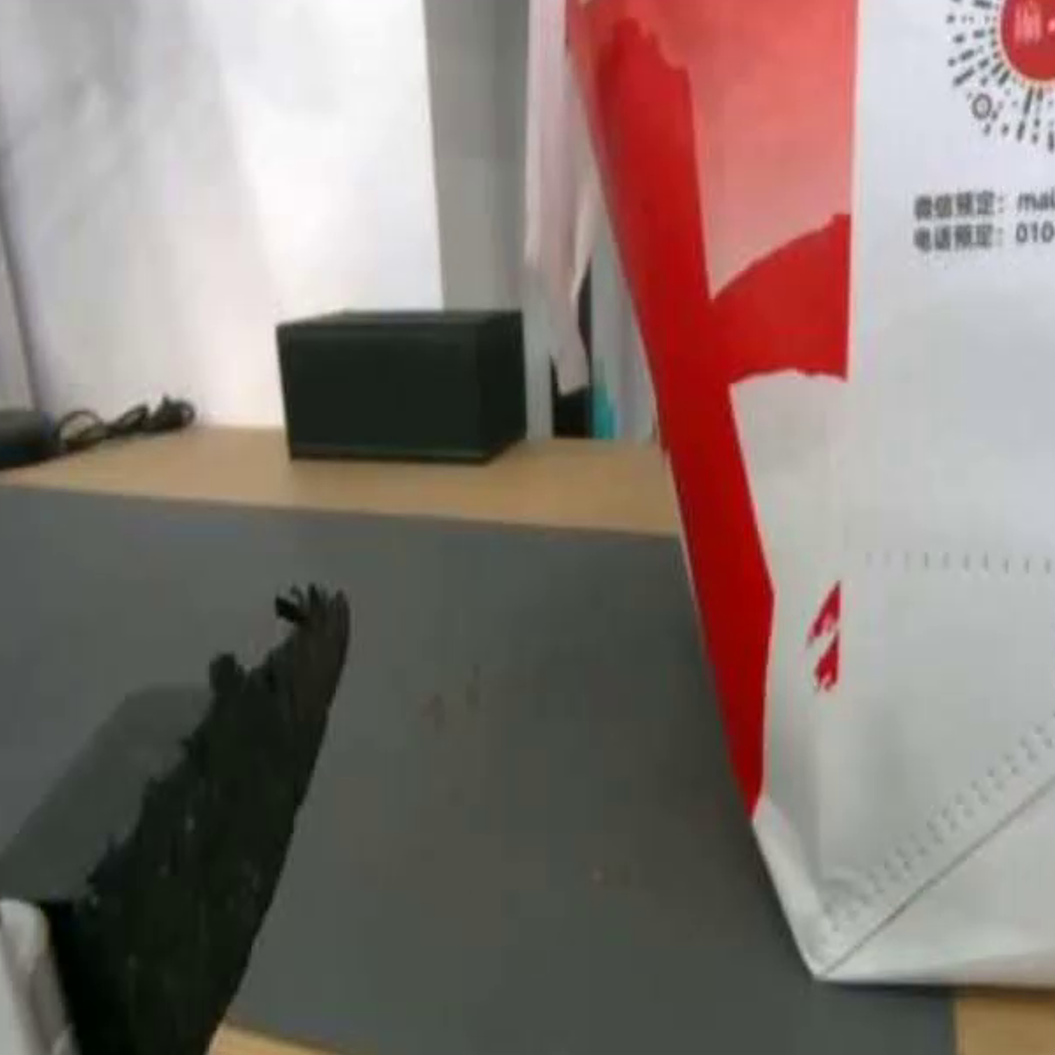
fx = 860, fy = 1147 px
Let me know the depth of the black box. I'd say 785 millimeters.
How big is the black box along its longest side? About 227 millimeters.
